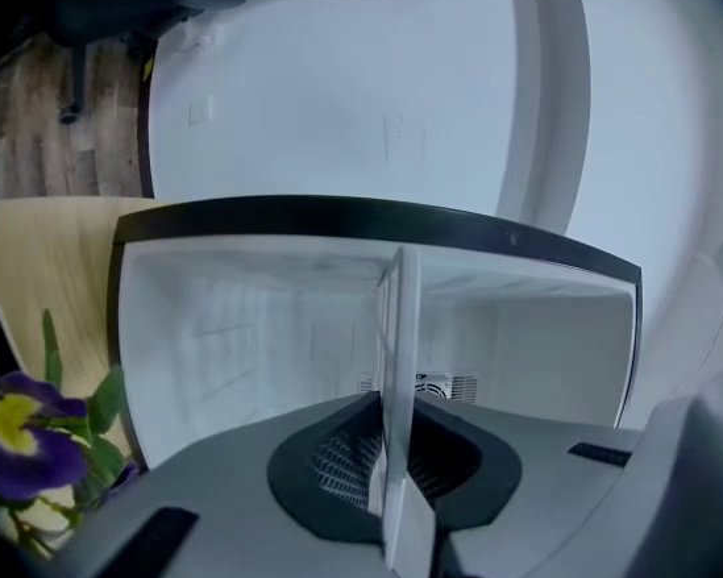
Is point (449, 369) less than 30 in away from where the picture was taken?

yes

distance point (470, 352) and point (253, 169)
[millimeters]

about 712 mm

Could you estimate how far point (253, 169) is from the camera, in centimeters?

about 50.8 cm

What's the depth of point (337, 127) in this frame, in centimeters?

about 45.1 cm

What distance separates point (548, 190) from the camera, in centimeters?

about 41.4 cm

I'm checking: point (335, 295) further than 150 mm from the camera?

yes

